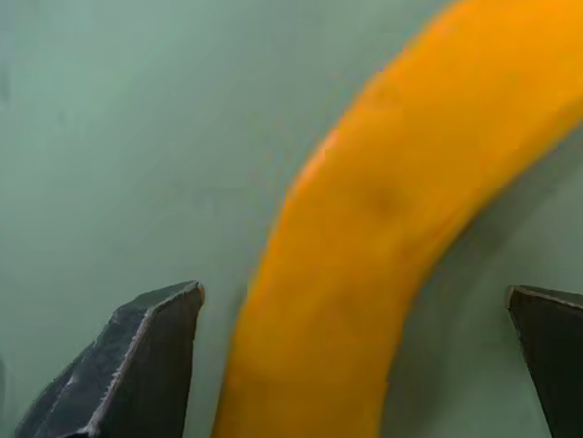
* **range to the point at 515,157:** 3.6 in
* **viewer distance to the point at 412,328:** 4.1 in
* **measured depth of the point at 509,90:** 3.7 in
* **depth of the point at 279,363:** 3.5 in
* **viewer distance to the point at 349,393:** 3.4 in
* **the point at 224,436 distance from viewpoint:** 3.5 in
* **estimated depth of the point at 183,396:** 3.2 in
* **Euclidean distance the point at 224,436 to the point at 279,363:** 0.7 in
